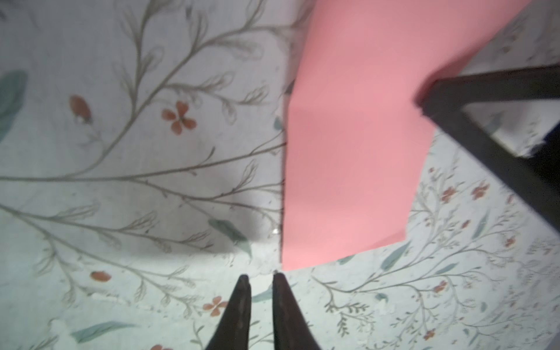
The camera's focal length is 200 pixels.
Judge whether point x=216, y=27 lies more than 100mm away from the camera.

No

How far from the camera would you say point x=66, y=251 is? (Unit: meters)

About 0.084m

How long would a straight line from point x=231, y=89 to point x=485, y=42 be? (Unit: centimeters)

About 13.4cm

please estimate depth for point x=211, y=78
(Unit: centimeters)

About 7.8cm

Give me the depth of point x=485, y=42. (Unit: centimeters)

About 10.1cm

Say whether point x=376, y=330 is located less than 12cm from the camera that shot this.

No

